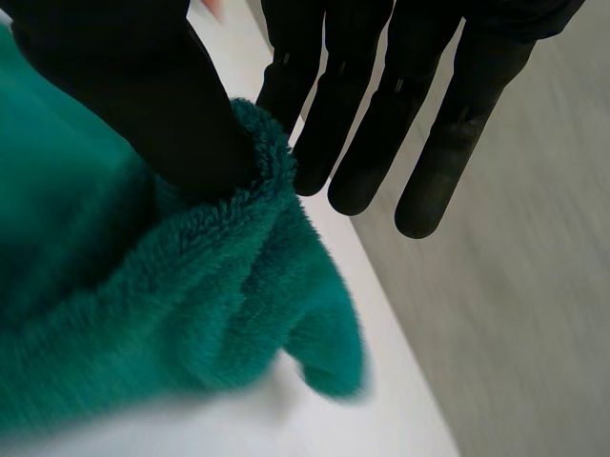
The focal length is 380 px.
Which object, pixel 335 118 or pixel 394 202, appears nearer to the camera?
pixel 335 118

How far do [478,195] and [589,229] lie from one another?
139 millimetres

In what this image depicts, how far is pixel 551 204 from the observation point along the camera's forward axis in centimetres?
49.6

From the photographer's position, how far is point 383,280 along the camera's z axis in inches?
24.08

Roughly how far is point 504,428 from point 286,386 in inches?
16.75

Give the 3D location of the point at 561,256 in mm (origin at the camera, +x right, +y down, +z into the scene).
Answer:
(347, 42, 496)

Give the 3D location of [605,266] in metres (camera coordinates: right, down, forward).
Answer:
(0.387, 0.052, 0.473)

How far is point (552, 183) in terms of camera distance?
493 millimetres

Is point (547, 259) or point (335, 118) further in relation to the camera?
point (547, 259)

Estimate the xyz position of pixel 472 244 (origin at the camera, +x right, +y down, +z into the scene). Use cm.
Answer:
(25.1, 2.8, 55.1)

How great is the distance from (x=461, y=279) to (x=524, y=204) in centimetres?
13.7

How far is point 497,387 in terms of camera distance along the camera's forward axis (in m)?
0.54

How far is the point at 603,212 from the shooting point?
0.47 m

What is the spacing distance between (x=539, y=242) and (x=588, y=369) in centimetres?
17.6

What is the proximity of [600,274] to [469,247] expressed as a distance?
0.16 m

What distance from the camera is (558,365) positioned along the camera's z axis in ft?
1.66

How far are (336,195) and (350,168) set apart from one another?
0.44 inches

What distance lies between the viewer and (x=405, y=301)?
0.60 m

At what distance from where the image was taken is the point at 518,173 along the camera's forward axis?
0.51 meters

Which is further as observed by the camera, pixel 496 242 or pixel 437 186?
pixel 496 242

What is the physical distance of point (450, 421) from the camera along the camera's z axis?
1.889 feet
